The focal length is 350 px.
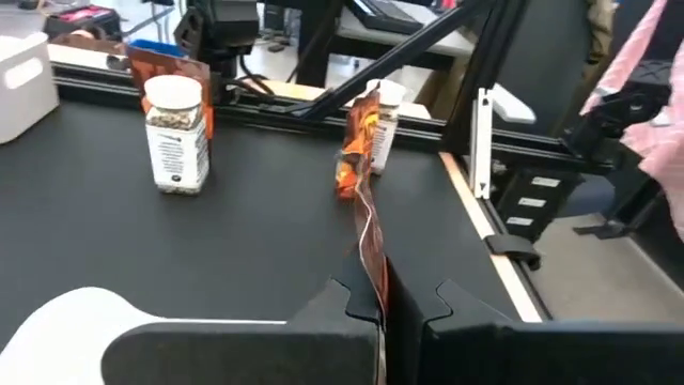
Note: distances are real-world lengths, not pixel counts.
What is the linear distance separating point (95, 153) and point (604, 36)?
61.69 inches

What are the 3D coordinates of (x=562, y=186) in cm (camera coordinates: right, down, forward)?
(36.4, -1.6, 57.4)

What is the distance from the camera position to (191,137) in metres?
0.31

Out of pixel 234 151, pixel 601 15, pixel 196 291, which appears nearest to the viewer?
pixel 196 291

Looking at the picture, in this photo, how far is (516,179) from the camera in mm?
561

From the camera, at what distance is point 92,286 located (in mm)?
254

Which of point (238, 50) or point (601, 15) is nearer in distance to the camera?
point (238, 50)

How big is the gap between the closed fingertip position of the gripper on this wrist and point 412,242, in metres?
0.26

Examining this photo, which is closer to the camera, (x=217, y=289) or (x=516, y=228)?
(x=217, y=289)

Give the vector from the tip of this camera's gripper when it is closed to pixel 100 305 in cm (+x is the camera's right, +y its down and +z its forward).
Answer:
(-12.8, 3.4, 5.7)

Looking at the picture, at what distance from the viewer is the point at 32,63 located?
14.75 inches

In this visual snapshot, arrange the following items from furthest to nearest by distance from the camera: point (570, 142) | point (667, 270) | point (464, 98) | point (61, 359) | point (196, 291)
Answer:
point (667, 270) → point (570, 142) → point (464, 98) → point (196, 291) → point (61, 359)

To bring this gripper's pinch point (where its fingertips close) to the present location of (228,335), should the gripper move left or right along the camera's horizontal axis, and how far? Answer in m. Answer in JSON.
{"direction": "left", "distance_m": 0.022}

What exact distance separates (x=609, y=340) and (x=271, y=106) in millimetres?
495

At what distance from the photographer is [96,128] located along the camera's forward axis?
41.2 cm

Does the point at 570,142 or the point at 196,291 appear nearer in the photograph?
the point at 196,291

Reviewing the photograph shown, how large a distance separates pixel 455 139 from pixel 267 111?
28.0cm

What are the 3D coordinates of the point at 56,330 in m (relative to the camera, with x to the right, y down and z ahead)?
(-0.129, 0.060, 0.154)

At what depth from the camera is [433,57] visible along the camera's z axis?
82.5 cm

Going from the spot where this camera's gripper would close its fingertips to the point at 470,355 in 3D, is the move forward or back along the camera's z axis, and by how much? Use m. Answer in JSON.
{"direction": "back", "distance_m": 0.066}

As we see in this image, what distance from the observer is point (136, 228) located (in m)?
0.30

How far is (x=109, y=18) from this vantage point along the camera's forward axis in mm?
2124

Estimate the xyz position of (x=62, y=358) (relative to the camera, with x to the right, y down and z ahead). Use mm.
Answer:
(-124, 71, 151)

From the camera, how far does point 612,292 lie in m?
1.59

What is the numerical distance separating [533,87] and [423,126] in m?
0.99

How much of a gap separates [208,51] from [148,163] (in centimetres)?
16.2

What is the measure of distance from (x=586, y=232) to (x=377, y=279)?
7.618 feet
